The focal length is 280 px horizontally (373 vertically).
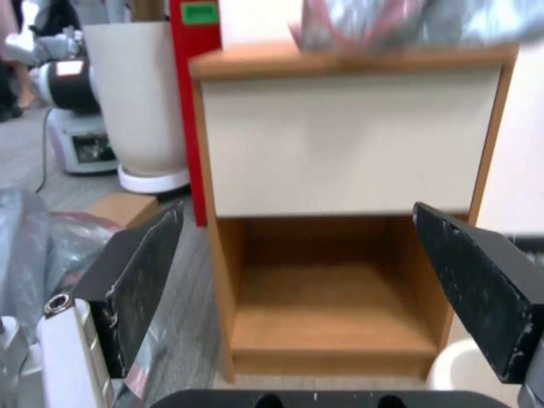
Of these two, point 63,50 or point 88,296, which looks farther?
point 63,50

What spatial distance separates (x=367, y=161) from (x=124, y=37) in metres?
0.85

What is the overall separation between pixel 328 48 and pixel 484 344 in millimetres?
286

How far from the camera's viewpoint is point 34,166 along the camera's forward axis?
4.976 feet

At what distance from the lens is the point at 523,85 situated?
0.61 m

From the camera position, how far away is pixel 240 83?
0.33 metres

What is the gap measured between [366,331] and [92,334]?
1.724 ft

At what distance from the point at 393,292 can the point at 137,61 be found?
88.9cm

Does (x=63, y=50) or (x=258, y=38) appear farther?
(x=63, y=50)

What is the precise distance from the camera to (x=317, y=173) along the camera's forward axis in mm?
370

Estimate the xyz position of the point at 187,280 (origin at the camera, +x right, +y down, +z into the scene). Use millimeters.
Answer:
(-236, 155, 765)

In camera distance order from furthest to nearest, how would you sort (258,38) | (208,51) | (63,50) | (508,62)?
(63,50) → (208,51) → (258,38) → (508,62)

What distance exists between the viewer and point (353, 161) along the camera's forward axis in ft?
1.18

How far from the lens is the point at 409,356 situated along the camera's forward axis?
1.624 feet

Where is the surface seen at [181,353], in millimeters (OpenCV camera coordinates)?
(-196, 237, 593)

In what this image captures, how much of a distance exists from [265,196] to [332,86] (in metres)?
0.14

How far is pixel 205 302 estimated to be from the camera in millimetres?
700

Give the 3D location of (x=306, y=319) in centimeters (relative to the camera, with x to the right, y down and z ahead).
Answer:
(6.4, 16.8, 55.1)

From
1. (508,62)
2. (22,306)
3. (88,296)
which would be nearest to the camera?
(88,296)

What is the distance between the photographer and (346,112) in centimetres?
33.7

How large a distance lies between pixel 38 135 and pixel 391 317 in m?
2.43

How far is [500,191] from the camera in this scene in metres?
0.70

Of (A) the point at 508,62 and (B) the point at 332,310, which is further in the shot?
(B) the point at 332,310
